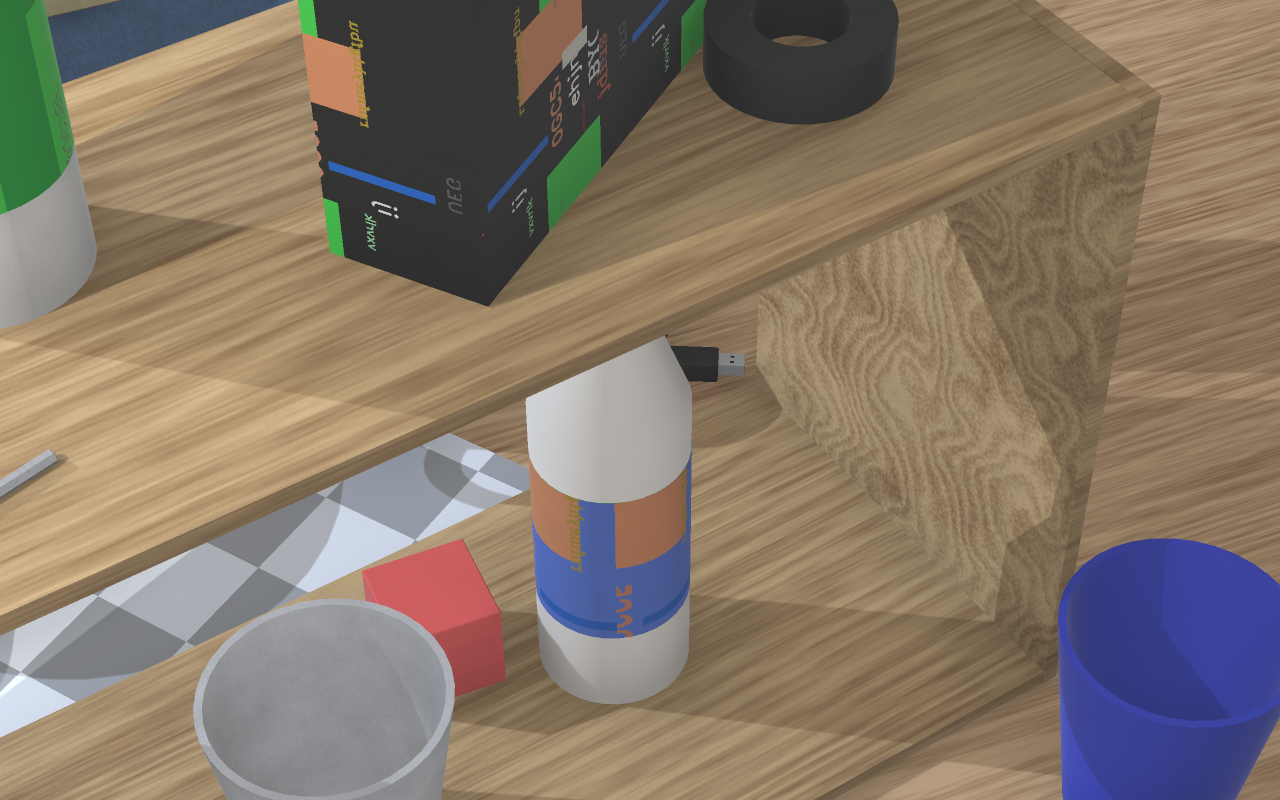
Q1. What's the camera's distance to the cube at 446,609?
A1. About 92.1 cm.

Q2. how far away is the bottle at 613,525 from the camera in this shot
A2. Close to 86.8 cm.

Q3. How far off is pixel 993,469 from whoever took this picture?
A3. Its depth is about 92.2 cm.

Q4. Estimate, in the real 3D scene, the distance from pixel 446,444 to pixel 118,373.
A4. About 38.9 cm apart.

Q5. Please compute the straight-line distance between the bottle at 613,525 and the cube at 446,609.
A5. I get 9.0 cm.

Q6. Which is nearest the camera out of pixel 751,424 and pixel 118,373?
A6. Going with pixel 118,373.

